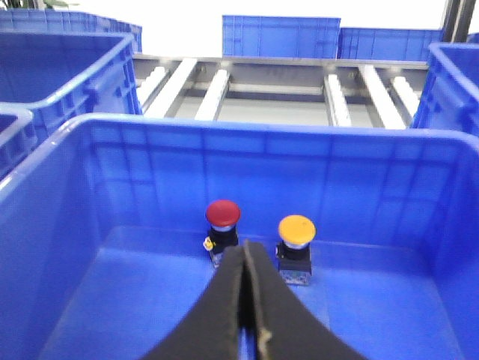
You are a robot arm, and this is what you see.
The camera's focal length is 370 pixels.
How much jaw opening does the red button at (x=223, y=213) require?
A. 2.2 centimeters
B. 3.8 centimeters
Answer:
B
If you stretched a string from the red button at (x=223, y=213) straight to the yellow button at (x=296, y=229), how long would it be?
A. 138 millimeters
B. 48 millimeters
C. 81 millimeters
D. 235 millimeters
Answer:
C
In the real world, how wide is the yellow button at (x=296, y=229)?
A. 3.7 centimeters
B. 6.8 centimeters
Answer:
A
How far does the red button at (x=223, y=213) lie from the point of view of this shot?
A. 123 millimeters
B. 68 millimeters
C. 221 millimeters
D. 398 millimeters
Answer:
D
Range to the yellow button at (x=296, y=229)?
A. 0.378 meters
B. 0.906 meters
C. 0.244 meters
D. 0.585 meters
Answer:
A
